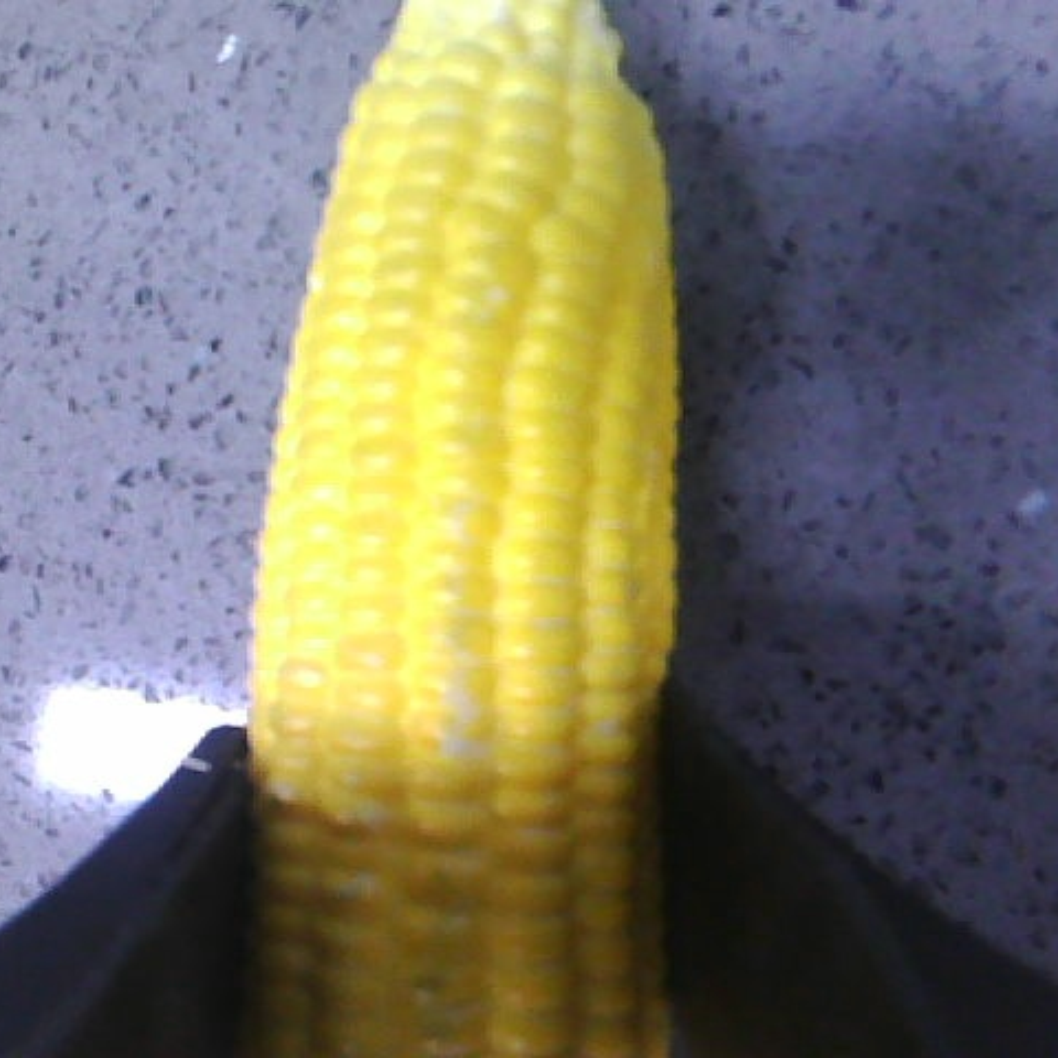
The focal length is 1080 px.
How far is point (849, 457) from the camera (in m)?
0.141
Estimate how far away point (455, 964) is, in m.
0.094
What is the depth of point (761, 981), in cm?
6.8
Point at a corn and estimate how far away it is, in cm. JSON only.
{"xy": [468, 441], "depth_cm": 10.2}
